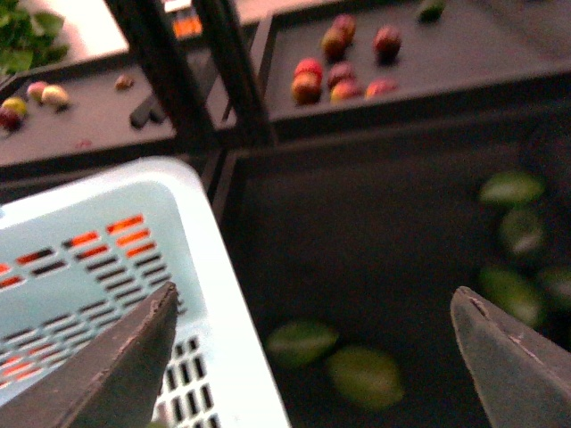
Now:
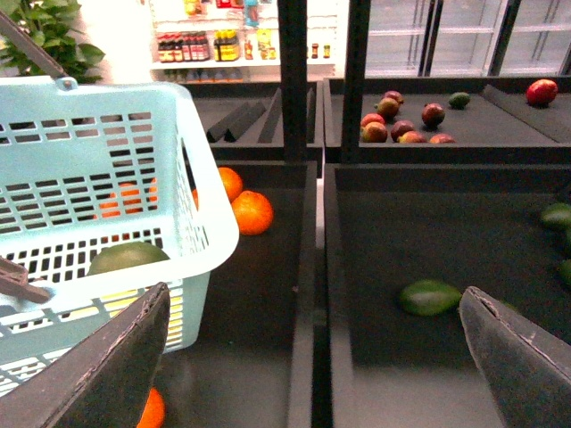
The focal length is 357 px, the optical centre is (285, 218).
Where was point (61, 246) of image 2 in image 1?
hidden
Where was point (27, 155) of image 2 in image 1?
out of view
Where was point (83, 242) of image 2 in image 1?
hidden
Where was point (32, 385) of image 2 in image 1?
on the gripper
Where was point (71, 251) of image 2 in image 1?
hidden
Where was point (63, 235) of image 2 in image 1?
hidden
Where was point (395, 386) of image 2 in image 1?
out of view
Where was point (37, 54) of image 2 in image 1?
out of view
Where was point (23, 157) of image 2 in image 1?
out of view
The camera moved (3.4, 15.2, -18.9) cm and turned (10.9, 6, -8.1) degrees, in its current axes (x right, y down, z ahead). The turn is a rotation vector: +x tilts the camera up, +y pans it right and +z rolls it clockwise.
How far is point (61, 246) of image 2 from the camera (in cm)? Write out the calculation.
Match in image 1: hidden, so can't triangulate
Depth ≈ 46.9 cm
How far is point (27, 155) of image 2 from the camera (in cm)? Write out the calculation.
Match in image 1: out of view, so can't triangulate
Depth ≈ 40.0 cm
